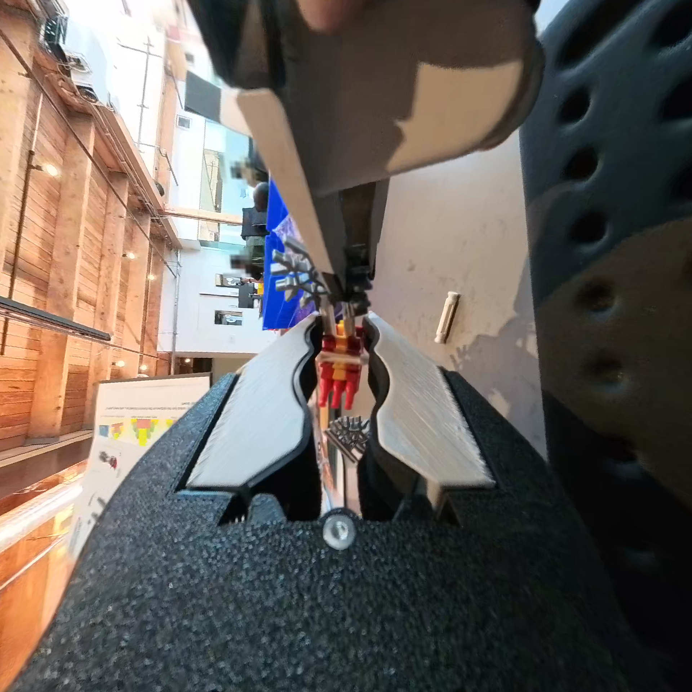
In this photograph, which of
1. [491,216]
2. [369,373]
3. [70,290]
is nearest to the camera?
[369,373]

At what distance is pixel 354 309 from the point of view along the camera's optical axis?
117 millimetres

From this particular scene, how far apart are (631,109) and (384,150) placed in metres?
0.08

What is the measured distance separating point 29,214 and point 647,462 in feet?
17.81

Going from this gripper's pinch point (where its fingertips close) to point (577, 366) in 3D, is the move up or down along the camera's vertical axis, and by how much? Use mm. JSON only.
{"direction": "down", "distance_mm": 22}

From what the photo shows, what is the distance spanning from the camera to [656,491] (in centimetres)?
7.3

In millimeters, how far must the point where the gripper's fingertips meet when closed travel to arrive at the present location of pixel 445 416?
85

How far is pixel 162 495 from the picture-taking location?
0.198 ft

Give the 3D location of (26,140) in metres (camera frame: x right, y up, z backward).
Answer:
(-3.705, 2.382, -3.363)

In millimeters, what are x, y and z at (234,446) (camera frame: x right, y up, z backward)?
(-27, -24, -71)

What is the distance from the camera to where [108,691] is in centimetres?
3.6

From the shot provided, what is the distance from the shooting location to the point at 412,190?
0.24 m

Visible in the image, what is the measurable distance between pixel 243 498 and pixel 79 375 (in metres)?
6.22

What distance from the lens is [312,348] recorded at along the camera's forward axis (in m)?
0.11

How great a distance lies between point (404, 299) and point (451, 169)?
0.10m

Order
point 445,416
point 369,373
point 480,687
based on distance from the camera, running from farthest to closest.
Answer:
point 369,373, point 445,416, point 480,687

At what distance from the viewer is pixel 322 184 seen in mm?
77

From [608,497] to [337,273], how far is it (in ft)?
0.34

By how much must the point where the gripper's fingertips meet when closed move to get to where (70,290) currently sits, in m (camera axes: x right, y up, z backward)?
(-3.742, 0.736, -3.791)

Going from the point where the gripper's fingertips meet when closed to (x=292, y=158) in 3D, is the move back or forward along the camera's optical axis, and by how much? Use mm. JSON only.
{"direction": "back", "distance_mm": 82}

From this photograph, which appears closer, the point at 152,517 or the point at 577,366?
the point at 152,517

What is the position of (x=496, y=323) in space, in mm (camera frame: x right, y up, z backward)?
(78, 12, -150)

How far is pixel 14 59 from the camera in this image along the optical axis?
9.780ft

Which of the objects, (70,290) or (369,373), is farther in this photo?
(70,290)

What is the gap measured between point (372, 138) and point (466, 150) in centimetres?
2.1

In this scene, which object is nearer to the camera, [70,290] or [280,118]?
[280,118]

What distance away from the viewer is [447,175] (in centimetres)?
19.3
